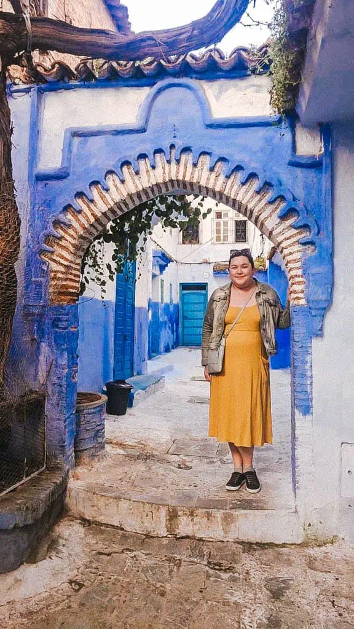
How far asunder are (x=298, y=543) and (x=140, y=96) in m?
4.06

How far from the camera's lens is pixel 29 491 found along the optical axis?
345 centimetres

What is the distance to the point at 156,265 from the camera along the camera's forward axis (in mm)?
14148

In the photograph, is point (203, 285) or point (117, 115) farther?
point (203, 285)

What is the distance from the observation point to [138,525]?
3604mm

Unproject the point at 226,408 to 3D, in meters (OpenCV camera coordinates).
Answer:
(0.42, 0.79, 3.69)

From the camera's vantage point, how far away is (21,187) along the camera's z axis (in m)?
4.20

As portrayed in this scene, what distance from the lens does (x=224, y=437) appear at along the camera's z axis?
368 centimetres

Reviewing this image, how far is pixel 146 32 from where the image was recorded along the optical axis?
3.37 metres

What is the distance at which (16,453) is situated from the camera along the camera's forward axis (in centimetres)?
395

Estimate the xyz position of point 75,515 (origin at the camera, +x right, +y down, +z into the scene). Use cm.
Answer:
(-89, 176, 383)

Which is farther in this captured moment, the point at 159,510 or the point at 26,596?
the point at 159,510

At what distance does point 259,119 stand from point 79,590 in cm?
387

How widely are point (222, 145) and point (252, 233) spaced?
14.1 m

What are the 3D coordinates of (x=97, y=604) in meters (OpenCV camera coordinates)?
(-0.50, 1.81, 2.72)

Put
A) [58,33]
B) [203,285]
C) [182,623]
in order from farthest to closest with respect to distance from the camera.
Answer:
[203,285] > [58,33] > [182,623]

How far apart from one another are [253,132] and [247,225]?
48.2 ft

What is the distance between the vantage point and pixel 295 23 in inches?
108

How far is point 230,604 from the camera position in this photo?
2.74m

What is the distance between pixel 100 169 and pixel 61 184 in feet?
1.31

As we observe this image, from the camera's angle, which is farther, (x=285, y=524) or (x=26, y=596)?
(x=285, y=524)

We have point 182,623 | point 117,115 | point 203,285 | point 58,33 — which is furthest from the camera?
point 203,285

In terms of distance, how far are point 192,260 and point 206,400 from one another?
11.6 metres
